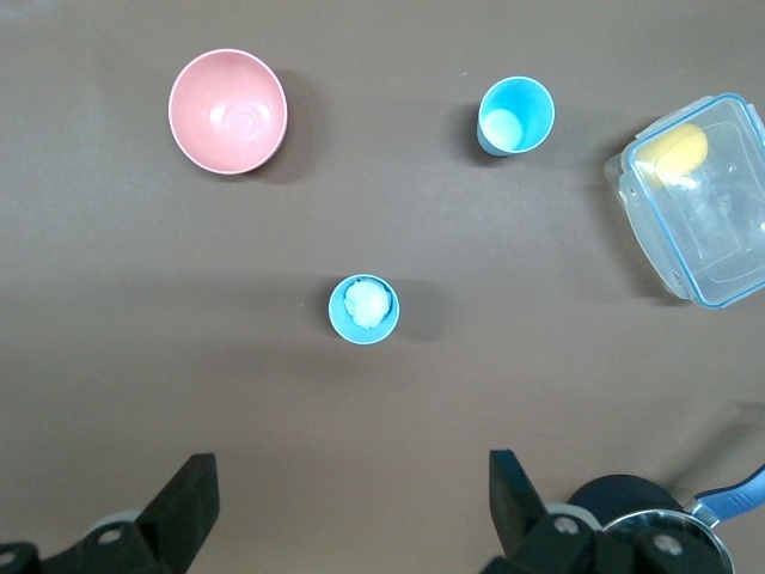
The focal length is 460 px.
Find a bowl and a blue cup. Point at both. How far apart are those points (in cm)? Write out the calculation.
Bowl: at (227, 108), depth: about 54.8 cm
Blue cup: at (516, 113), depth: about 53.5 cm
Offset across the image: about 34.1 cm
Depth offset = 54.8 - 53.5 = 1.3 cm
Straight-line distance = sqrt(offset across the image^2 + depth offset^2) = sqrt(34.1^2 + 1.3^2) = 34.1 cm
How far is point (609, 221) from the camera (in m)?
0.557
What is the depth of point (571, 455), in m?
0.592
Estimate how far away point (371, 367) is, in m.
0.589
